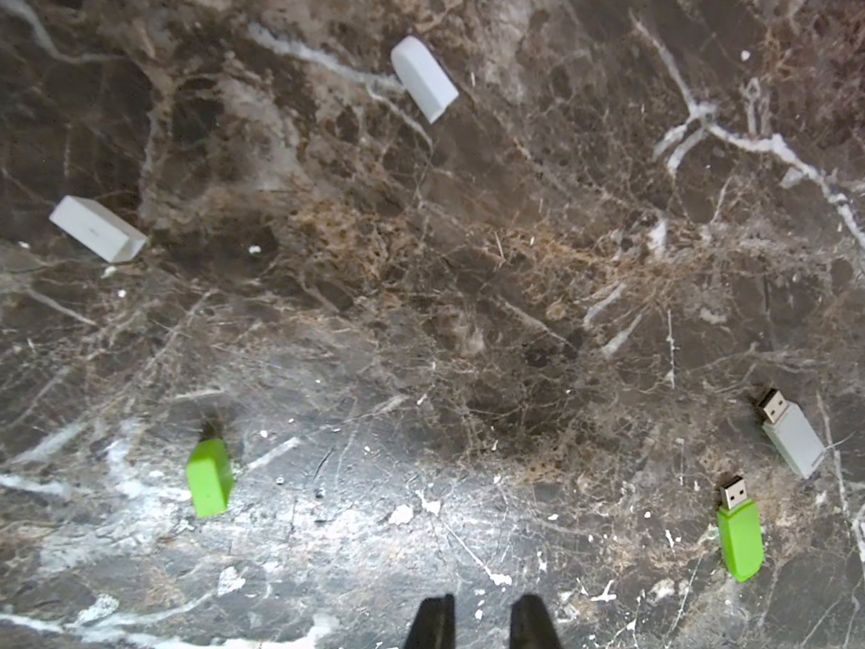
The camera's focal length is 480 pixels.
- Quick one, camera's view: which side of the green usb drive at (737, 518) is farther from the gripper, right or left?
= right
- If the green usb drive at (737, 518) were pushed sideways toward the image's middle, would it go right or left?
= left
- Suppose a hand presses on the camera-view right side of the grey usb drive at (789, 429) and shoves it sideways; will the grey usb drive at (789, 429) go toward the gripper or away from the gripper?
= toward the gripper
